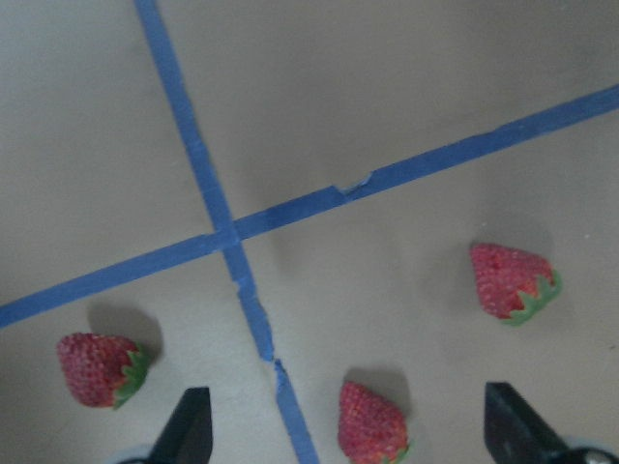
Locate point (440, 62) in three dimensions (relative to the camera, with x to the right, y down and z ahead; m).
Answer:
(0.055, -0.073, 0.192)

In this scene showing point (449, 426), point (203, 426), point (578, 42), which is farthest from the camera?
point (449, 426)

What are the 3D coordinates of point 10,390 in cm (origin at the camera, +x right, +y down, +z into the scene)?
(-14.7, 7.7, 21.9)

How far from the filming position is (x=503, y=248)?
0.184 meters

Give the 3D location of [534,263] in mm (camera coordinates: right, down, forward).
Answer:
(87, 12, 175)

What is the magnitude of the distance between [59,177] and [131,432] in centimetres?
12.7

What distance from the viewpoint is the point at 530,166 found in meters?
0.196

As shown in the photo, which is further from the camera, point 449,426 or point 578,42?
point 449,426

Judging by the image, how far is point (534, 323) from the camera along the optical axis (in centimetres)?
20.5

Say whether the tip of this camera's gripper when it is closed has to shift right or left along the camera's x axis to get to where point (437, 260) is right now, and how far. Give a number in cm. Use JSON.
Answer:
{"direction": "right", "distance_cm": 4.5}

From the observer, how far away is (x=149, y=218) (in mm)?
205

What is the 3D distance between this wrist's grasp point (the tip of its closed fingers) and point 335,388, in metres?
0.054

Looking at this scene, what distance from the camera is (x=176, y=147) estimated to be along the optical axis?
0.201 metres

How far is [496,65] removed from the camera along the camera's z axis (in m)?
0.191

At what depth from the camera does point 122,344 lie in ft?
0.665

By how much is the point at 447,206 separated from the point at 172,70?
13.5cm

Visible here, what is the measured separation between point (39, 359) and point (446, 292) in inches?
7.73

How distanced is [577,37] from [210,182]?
0.556 ft

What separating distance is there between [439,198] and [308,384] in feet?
0.346

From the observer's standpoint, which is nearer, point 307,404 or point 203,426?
point 203,426

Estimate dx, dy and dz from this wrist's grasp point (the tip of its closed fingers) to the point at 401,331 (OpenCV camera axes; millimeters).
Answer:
(30, -13, 47)

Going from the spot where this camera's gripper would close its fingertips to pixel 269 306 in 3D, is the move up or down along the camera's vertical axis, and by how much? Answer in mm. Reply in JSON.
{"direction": "up", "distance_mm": 24}

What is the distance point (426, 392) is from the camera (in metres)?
0.211

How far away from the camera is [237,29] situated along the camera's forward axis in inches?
7.62

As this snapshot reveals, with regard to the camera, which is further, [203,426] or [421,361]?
[421,361]

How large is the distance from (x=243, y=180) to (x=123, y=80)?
6.8 cm

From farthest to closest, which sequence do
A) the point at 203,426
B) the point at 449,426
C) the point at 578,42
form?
the point at 449,426, the point at 578,42, the point at 203,426
